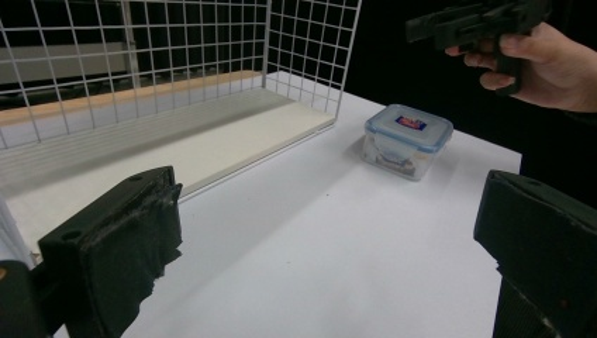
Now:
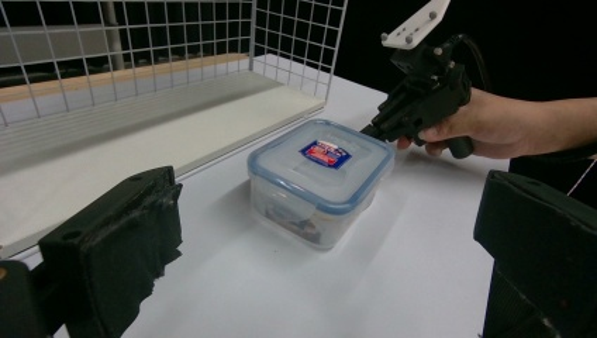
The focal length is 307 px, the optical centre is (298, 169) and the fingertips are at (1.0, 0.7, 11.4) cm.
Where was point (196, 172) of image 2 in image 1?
[210, 187]
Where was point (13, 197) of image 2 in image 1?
[47, 209]
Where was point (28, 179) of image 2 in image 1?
[59, 192]
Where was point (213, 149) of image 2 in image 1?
[226, 165]
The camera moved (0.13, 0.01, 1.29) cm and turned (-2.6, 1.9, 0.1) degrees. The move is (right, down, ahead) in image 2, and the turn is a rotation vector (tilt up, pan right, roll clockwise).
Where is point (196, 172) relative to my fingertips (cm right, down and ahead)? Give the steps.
Match in image 1: (210, 187)
Lens distortion: small
Corrected for the turn = (210, 187) rotated by (2.6, -1.9, -0.1) degrees = (199, 173)
Parallax in x = 199 − 196 = 3 px, too small to triangulate
Depth by eye ≈ 29.0 cm
Right of the camera = (x − centre x) × depth / focal length = (196 − 298) × 29.0 / 307 = -9.6 cm
Down from the camera = (y − centre y) × depth / focal length = (172 − 169) × 29.0 / 307 = 0.3 cm
Offset = (right, down, depth) − fingertips = (-9.6, 0.3, 29.0) − (1.0, 0.7, 11.4) = (-10.6, -0.4, 17.6) cm
Between the fingers? no
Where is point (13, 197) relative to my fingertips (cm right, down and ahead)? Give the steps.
Match in image 1: (47, 209)
Lens distortion: small
Corrected for the turn = (47, 209) rotated by (2.6, -1.9, -0.1) degrees = (31, 196)
Parallax in x = 31 − 13 = 18 px
Pixels from centre = 31 − 298 = -267 px
Depth = (focal length × move right − pixels from centre × move ahead) / parallax = (307 × 0.13 − (-267) × 1.29) / 18 = (39.91 − (-344.43)) / 18 = 384.34 / 18 = 21.4 cm
Right of the camera ≈ -20.1 cm
Down from the camera ≈ 2.0 cm
Offset = (right, down, depth) − fingertips = (-20.1, 2.0, 21.4) − (1.0, 0.7, 11.4) = (-21.1, 1.3, 10.0) cm
Between the fingers? no
